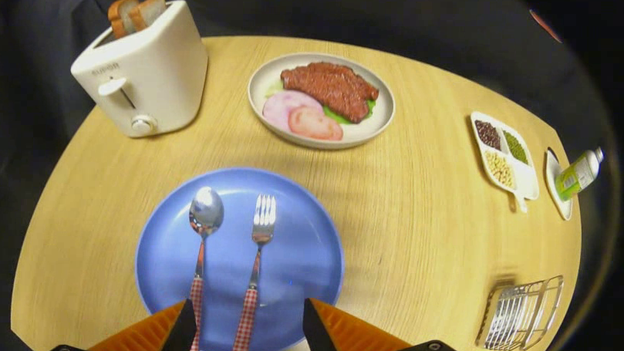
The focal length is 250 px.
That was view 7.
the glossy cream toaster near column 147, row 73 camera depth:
213 millimeters
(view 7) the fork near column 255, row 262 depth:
232 millimeters
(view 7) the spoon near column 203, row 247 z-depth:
230 millimeters
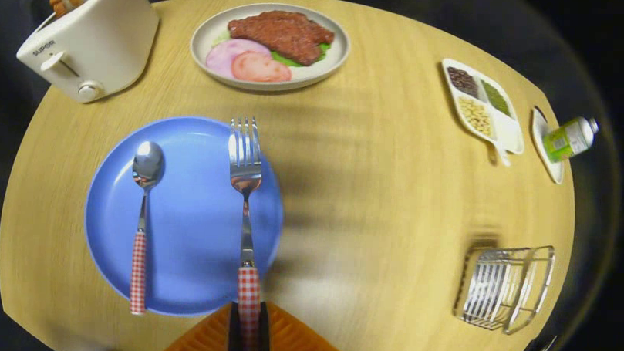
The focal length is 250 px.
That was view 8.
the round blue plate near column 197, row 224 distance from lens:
221 millimeters
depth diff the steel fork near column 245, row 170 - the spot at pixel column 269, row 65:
-88 millimeters
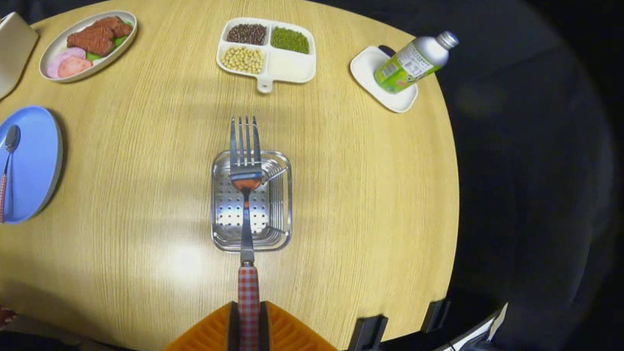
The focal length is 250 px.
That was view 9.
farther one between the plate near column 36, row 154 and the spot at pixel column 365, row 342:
the spot at pixel column 365, row 342
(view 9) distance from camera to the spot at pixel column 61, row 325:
176 millimeters
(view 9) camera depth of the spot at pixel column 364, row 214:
373 millimeters
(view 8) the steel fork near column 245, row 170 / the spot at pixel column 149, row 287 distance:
167 millimeters
